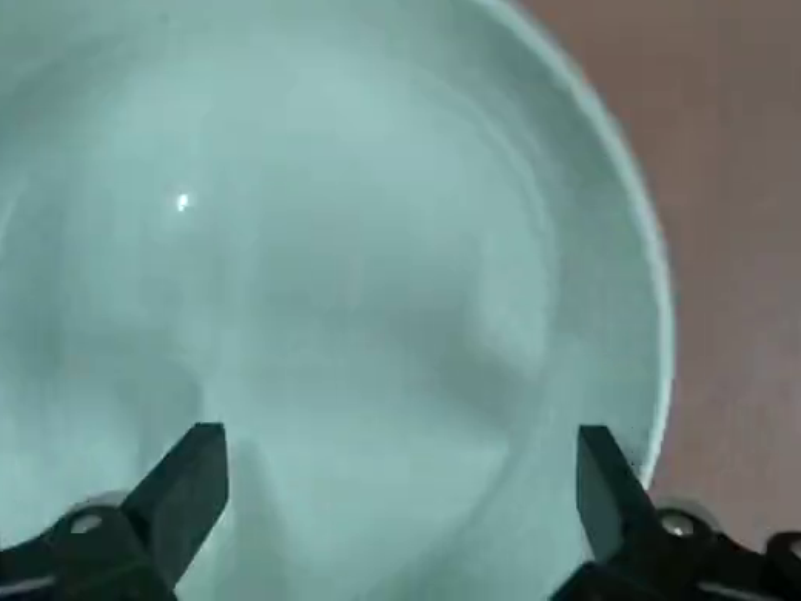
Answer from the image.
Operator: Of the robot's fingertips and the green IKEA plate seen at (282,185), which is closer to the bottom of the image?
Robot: the robot's fingertips
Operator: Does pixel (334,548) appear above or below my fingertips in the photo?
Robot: below
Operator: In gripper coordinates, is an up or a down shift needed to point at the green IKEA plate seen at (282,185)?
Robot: up
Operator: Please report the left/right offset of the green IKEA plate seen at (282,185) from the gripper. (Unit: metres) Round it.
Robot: left 0.03 metres
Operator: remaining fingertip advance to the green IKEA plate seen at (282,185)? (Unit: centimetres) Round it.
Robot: 1 centimetre
